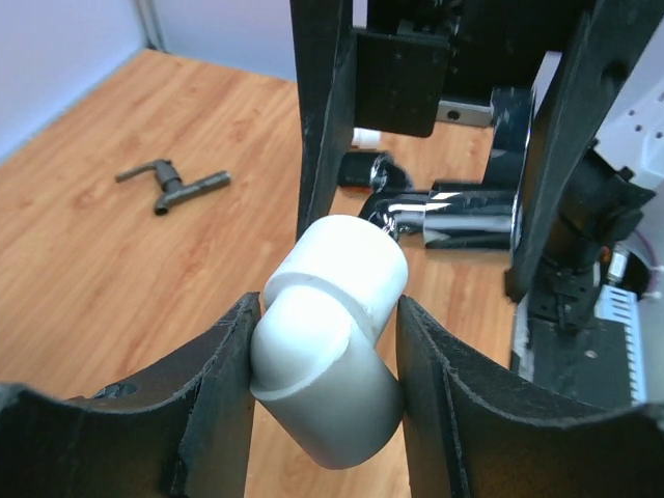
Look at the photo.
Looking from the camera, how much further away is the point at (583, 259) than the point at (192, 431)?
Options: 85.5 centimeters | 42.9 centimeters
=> 42.9 centimeters
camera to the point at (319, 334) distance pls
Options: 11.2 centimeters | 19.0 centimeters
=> 11.2 centimeters
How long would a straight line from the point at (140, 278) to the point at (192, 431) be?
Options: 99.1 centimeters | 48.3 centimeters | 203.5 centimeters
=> 48.3 centimeters
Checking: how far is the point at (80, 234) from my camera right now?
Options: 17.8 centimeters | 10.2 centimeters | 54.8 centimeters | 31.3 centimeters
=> 54.8 centimeters
